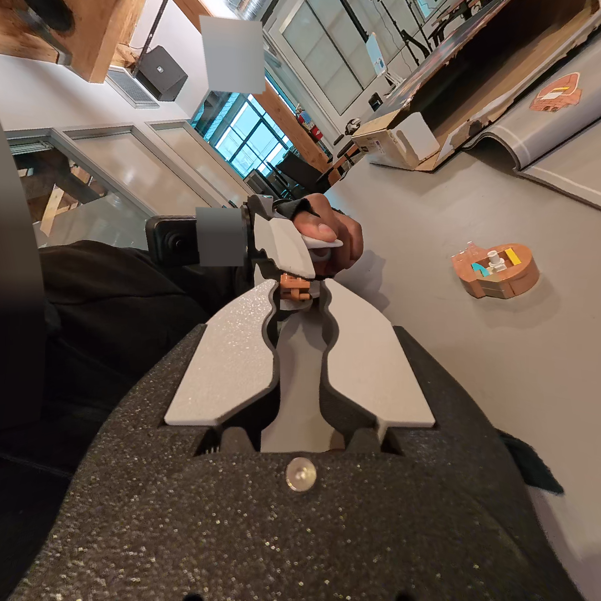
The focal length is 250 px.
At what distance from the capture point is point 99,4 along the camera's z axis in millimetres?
2282

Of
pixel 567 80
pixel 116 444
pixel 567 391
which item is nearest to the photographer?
pixel 116 444

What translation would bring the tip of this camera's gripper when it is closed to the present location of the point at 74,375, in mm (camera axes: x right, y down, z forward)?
(-204, 78, 85)

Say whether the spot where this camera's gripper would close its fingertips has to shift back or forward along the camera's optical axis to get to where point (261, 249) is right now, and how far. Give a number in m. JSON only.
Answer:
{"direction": "forward", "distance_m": 0.049}

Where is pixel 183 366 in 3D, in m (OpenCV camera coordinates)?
(-0.035, 0.020, 0.077)

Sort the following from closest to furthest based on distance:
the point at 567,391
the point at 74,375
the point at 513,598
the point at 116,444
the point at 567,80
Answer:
1. the point at 513,598
2. the point at 116,444
3. the point at 567,391
4. the point at 567,80
5. the point at 74,375

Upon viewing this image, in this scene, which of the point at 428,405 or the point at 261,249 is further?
the point at 261,249

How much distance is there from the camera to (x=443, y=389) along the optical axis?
0.072 m

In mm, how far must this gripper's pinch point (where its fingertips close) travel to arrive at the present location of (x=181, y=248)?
141

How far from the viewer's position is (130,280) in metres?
0.318

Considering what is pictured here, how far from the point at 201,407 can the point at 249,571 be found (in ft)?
0.115

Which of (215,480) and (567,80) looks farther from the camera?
(567,80)

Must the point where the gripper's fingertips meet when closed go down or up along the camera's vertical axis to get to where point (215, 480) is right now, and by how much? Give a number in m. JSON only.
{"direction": "down", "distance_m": 0.044}

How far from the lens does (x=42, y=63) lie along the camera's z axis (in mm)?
2331

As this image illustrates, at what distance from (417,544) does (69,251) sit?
16.34 inches

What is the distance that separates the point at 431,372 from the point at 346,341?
0.090 feet

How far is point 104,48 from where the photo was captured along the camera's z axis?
2.499m

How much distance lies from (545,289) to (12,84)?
11.403 ft

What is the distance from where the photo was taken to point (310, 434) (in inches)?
7.77

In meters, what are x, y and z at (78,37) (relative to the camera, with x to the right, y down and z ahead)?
(-2.140, -2.528, 2.426)

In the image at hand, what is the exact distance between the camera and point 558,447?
100 millimetres

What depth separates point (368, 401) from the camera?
68 millimetres

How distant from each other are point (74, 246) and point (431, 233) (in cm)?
42.4

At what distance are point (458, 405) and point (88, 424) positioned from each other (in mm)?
270

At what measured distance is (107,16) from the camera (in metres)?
2.324

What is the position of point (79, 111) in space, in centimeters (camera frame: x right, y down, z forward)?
(-207.4, -177.7, 237.1)

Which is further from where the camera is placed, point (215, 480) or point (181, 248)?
point (181, 248)
